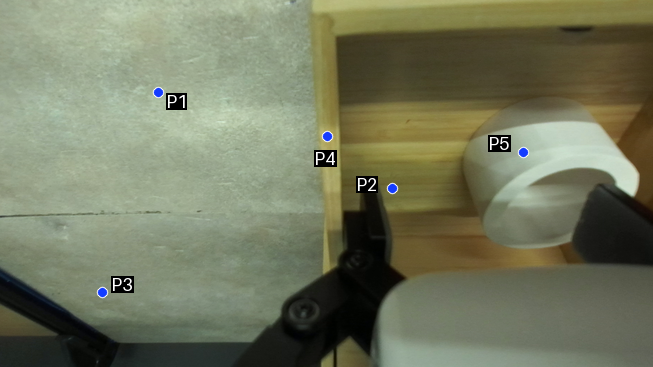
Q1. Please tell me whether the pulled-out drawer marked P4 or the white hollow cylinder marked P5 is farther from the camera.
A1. the white hollow cylinder

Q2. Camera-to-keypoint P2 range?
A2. about 8.5 in

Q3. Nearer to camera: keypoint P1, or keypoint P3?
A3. keypoint P1

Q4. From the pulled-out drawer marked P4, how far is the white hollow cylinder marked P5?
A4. about 3.8 in

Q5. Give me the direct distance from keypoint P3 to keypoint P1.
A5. about 11.3 in

